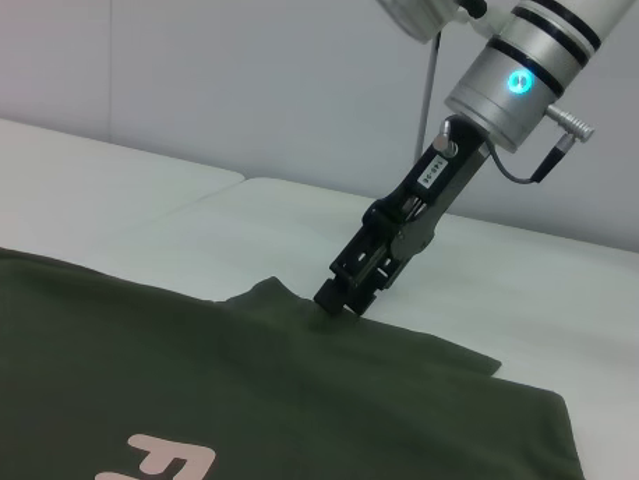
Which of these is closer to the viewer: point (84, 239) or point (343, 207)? Point (84, 239).
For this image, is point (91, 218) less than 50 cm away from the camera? No.
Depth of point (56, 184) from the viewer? About 79.8 cm.
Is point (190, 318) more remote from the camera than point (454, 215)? No.
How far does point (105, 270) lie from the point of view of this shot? About 61.6 cm.
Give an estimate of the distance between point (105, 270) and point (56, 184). About 21.7 cm.
